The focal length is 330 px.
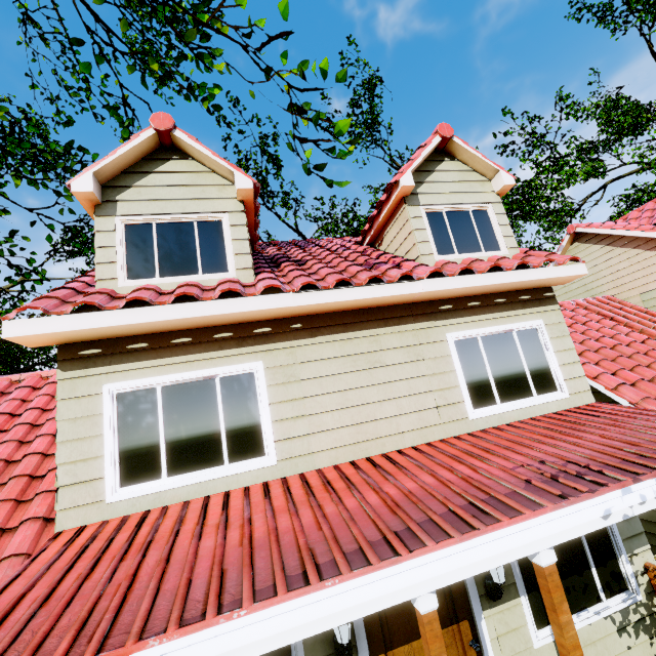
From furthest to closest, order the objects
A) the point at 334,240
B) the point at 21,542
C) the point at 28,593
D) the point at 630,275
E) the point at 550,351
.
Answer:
the point at 630,275 > the point at 334,240 > the point at 550,351 > the point at 21,542 > the point at 28,593

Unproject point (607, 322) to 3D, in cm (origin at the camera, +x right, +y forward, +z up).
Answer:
(832, 977, 17)

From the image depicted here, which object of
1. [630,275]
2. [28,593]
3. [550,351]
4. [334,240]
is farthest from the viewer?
[630,275]

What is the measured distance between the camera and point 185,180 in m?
5.18

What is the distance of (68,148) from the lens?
952 cm

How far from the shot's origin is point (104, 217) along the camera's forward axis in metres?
4.76

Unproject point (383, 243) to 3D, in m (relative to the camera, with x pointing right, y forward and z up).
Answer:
(1.20, 7.04, 1.82)

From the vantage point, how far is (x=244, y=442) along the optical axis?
4387 millimetres

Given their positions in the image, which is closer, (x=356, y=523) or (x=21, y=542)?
(x=356, y=523)

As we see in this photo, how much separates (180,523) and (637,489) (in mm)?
4501

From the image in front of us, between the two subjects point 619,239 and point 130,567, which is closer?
point 130,567

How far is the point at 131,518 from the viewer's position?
3.77 metres

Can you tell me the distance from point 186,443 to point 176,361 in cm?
108

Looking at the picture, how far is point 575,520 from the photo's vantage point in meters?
2.86

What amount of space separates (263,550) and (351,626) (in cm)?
203

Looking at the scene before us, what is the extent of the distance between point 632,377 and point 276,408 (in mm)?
8052

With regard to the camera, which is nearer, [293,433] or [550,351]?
[293,433]

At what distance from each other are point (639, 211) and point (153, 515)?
16610 millimetres

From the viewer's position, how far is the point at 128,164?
501 cm

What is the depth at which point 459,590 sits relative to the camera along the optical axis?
175 inches

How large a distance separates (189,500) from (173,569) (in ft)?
4.32

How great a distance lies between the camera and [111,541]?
10.8ft

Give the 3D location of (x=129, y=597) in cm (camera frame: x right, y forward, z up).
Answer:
(-150, 249, -204)
